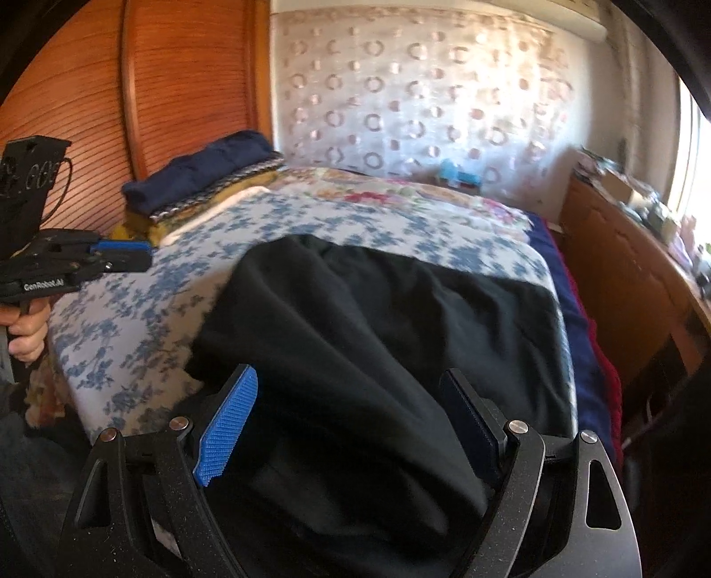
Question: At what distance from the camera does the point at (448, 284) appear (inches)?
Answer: 10.2

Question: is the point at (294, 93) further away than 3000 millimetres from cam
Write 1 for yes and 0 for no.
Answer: 0

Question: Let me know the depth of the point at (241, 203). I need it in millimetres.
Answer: 472

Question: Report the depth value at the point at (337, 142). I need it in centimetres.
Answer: 196.1

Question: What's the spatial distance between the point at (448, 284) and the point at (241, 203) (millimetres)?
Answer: 404

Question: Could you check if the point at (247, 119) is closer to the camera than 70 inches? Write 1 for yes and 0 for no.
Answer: 1

